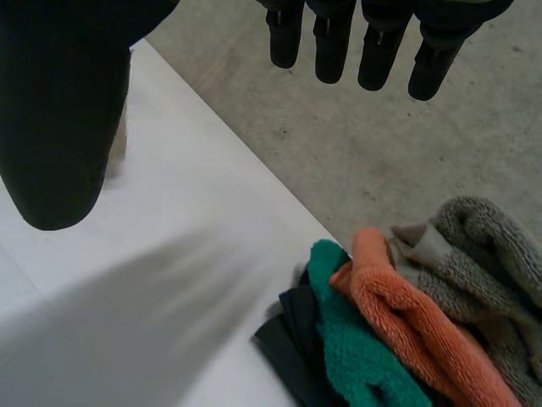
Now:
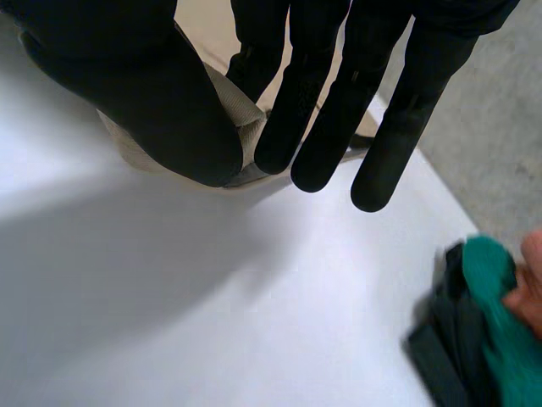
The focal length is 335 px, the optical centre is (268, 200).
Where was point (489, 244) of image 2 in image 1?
[329, 245]
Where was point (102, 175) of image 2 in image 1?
out of view
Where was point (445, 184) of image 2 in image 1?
[313, 215]
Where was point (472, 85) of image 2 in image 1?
[317, 130]
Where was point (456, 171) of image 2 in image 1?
[319, 202]
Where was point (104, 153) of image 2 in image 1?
out of view
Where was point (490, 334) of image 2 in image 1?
[318, 309]
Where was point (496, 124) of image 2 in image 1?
[340, 159]
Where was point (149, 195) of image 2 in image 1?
out of view
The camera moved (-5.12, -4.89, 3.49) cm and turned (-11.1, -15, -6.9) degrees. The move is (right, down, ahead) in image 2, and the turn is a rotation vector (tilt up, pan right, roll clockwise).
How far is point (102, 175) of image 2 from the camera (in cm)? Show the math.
Match in image 1: out of view, so can't triangulate
Depth by eye ~ 16.4 cm
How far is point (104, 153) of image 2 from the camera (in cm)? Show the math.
Match in image 1: out of view, so can't triangulate
Depth by eye ~ 17.1 cm
